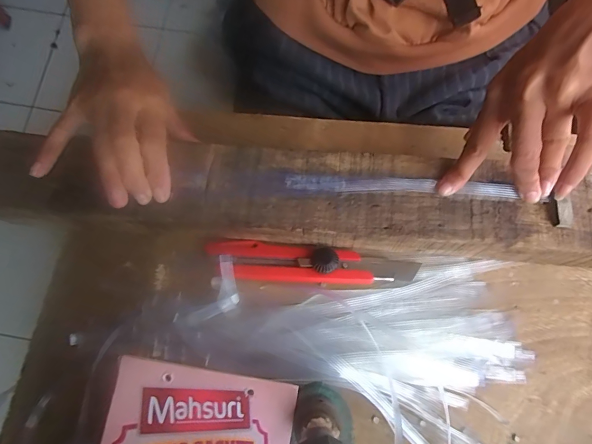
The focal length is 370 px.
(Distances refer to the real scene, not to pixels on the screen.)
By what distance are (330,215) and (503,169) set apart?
0.134 metres

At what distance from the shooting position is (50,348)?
1.034 ft

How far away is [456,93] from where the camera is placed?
379 millimetres

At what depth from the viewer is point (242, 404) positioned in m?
0.253

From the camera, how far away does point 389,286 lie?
303 millimetres

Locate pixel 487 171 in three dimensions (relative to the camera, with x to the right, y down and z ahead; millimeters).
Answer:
(144, -38, 272)

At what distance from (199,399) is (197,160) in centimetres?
17.3

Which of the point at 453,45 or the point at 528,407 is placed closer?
the point at 528,407

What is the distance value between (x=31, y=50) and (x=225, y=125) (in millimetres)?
1193

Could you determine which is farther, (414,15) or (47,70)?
(47,70)

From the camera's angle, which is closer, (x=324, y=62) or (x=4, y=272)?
(x=324, y=62)

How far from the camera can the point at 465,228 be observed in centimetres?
26.2

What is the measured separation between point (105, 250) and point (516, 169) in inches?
12.80

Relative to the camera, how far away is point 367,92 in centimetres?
39.0

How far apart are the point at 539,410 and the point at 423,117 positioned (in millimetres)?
286

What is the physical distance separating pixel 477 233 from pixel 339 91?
0.213 m

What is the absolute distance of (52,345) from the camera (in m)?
0.316

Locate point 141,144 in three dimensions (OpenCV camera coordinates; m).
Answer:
(-0.107, -0.054, 0.265)

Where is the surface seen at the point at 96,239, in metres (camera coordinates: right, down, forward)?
(-0.171, 0.015, 0.328)

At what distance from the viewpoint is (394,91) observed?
39.7 centimetres

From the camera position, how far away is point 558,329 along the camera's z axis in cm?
28.6

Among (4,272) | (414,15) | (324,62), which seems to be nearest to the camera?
(414,15)

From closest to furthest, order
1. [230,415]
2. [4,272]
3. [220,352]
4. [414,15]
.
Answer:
[230,415]
[220,352]
[414,15]
[4,272]
